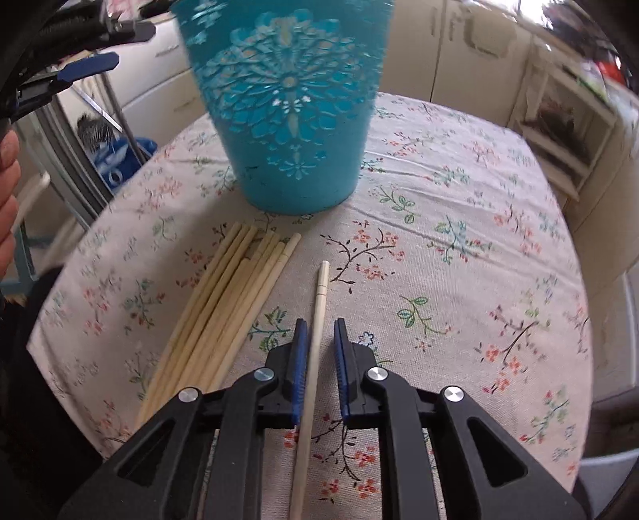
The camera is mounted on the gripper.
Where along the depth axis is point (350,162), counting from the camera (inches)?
Estimated at 6.0 inches.
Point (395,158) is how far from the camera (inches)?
It's about 8.4 inches away.
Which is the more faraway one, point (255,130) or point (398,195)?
Looks like point (398,195).
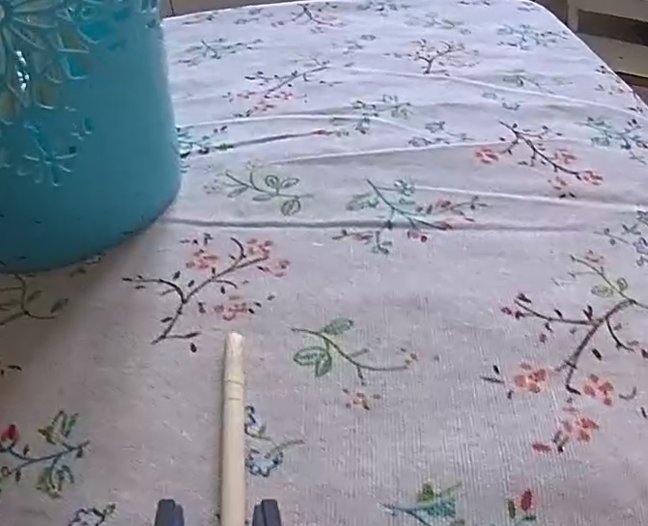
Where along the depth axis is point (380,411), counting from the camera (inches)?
Estimated at 5.8 inches.
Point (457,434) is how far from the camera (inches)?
It's about 5.5 inches away.
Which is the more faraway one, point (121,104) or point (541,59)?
Looks like point (541,59).
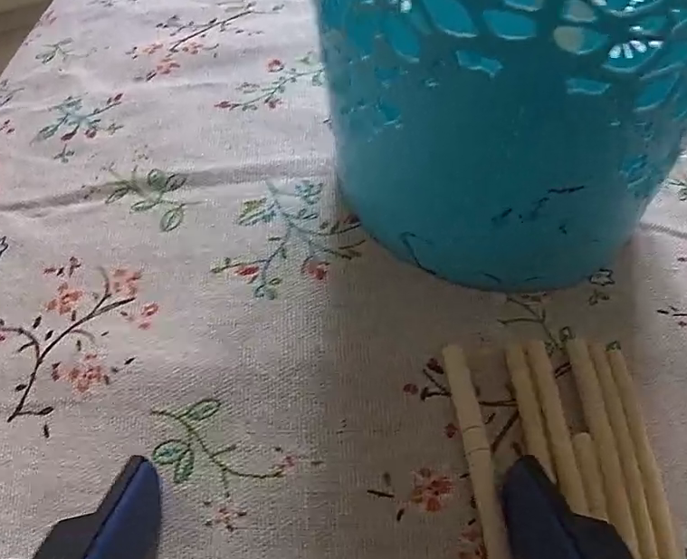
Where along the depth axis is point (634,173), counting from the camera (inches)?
Estimated at 4.5 inches.
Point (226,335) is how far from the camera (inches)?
It's about 5.6 inches away.
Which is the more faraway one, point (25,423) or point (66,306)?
Looks like point (66,306).
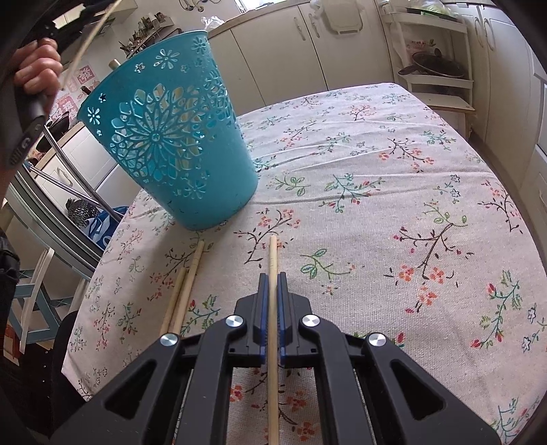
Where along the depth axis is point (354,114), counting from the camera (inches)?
Estimated at 9.4 inches.
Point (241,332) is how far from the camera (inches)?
It's about 2.9 inches away.
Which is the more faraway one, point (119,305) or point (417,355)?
Looks like point (119,305).
